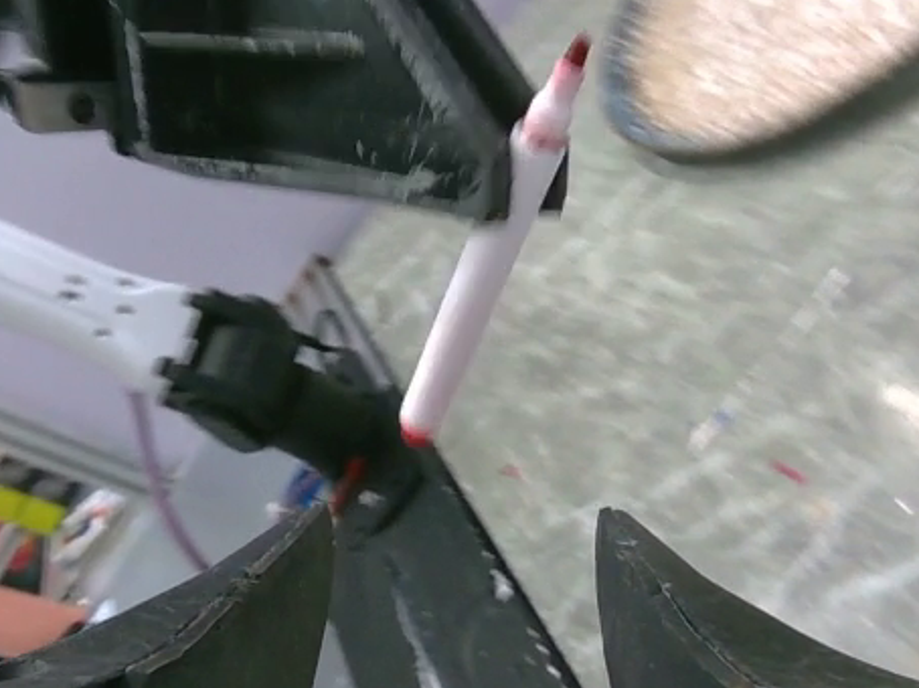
> Guess how far the white-barrelled pen is from the lens.
(1) 2.6 inches
(2) 4.9 inches
(3) 9.3 inches
2
> left shift needed to align gripper with the white-barrelled pen?
(1) No
(2) Yes
1
